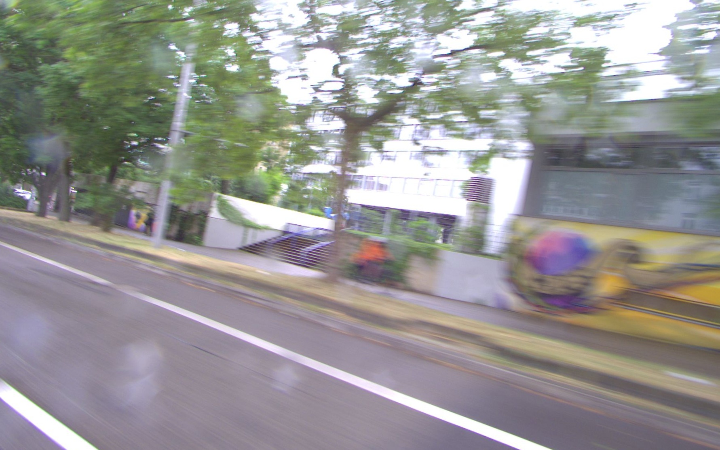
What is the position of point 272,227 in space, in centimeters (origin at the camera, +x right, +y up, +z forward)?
(-622, -15, 2844)

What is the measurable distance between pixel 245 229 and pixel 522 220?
1916cm

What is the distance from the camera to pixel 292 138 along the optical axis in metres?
12.2

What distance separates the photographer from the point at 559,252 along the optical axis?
12270 mm

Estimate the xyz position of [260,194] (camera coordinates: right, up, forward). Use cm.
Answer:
(-699, 204, 2831)

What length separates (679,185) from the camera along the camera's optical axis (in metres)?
10.7

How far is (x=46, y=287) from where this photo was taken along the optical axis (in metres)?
6.90

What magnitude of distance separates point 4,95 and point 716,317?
2936 centimetres

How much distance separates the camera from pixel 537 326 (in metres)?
10.00

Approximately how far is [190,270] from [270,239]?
17.7 m

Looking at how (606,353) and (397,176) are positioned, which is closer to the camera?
(606,353)

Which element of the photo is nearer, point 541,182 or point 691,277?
point 691,277

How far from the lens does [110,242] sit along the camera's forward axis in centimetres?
1382

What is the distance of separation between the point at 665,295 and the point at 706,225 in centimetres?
201

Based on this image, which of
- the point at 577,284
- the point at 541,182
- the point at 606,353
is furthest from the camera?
the point at 541,182

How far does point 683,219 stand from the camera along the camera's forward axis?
10.5 meters

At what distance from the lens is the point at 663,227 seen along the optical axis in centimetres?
1075

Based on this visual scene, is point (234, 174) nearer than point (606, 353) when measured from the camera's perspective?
No

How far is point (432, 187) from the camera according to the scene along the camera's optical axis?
54.6 meters

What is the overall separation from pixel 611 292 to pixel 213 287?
10733 mm

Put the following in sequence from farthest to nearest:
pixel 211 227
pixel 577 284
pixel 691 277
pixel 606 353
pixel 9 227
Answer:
pixel 211 227 → pixel 9 227 → pixel 577 284 → pixel 691 277 → pixel 606 353

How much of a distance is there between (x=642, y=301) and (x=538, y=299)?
108 inches

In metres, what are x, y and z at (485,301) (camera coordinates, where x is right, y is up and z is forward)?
(4.42, -2.58, 13.86)
